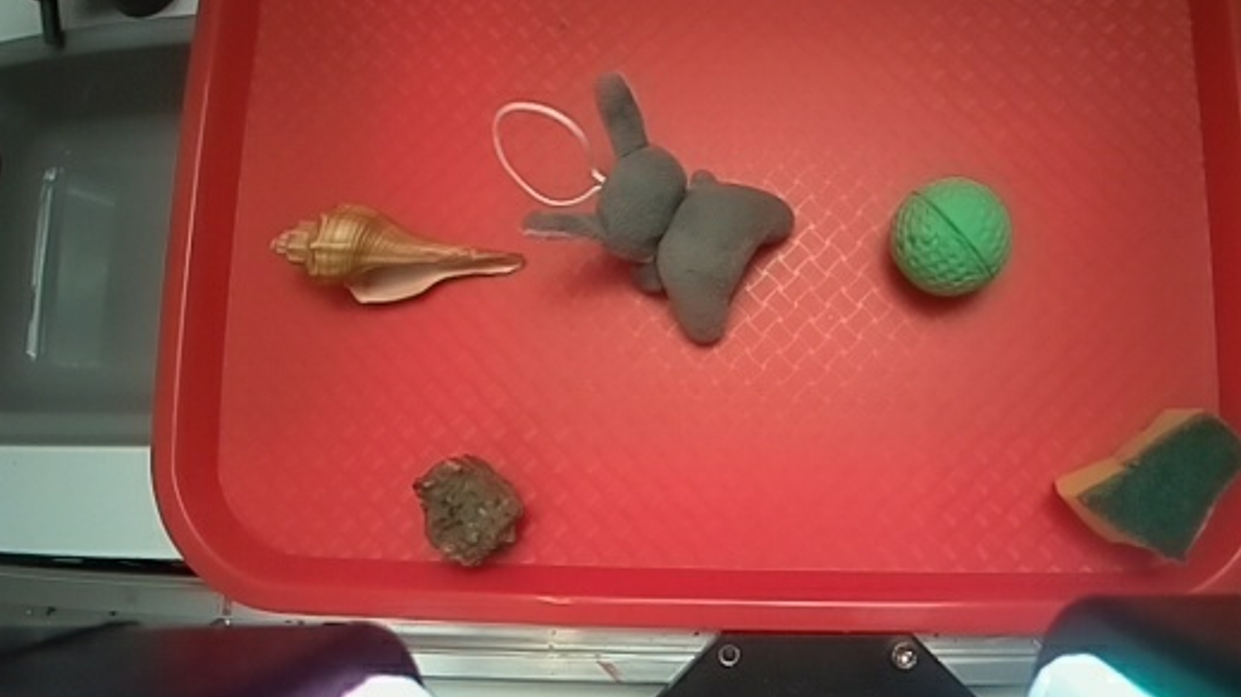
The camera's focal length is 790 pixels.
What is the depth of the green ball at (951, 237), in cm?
29.2
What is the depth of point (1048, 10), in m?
0.320
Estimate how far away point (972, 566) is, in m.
0.300
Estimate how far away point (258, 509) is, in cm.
30.8
